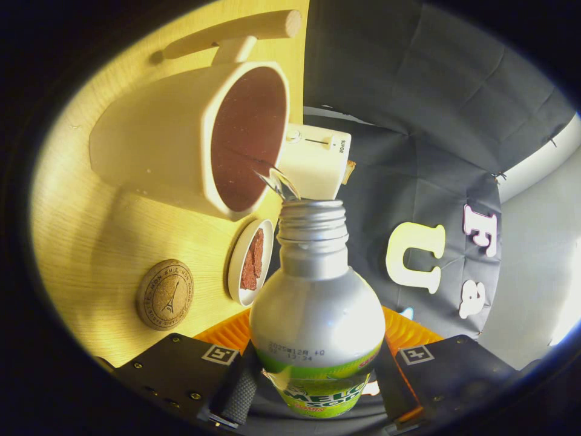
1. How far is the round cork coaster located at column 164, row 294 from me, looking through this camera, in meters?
around 0.158 m
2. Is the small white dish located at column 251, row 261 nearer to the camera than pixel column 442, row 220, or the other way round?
the small white dish located at column 251, row 261
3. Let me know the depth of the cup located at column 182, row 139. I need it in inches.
around 2.2 in
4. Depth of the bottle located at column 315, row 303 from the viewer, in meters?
around 0.073 m
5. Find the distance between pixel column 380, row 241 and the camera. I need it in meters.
around 0.691 m
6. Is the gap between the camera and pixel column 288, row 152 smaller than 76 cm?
yes
